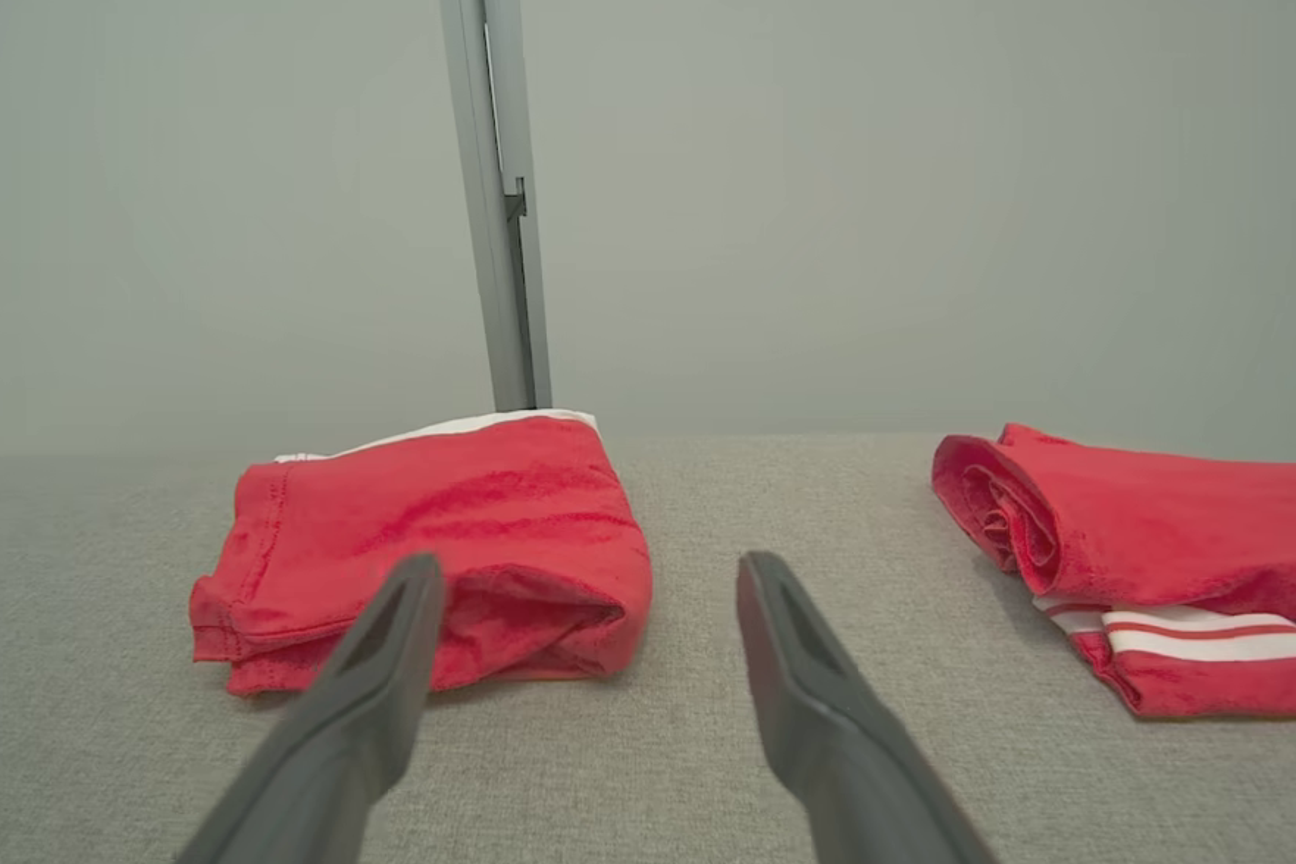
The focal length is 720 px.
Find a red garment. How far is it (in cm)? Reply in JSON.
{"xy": [500, 497], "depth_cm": 32.1}
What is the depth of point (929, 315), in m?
0.710
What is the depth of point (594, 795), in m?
0.216
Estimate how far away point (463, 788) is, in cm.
22.1
